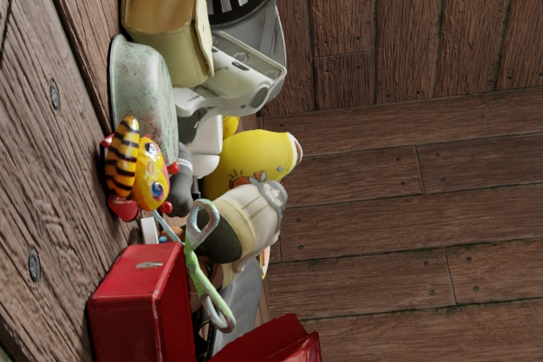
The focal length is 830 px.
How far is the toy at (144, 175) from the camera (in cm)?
68.8
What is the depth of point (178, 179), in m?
0.926
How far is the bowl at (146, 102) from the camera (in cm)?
78.8
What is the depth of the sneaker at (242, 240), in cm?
95.1
